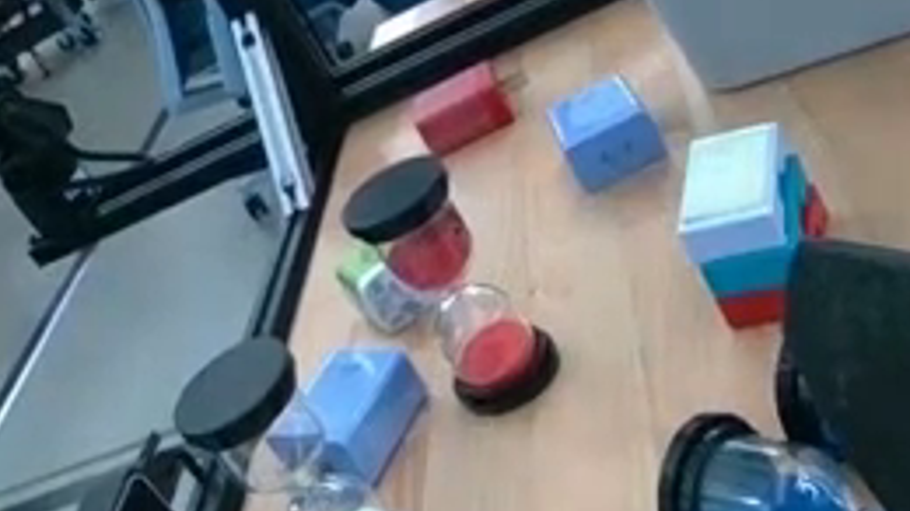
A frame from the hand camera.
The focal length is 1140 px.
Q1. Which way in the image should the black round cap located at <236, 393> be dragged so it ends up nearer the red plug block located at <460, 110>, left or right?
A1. Right.

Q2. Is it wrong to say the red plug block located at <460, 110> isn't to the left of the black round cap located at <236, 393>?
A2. No.

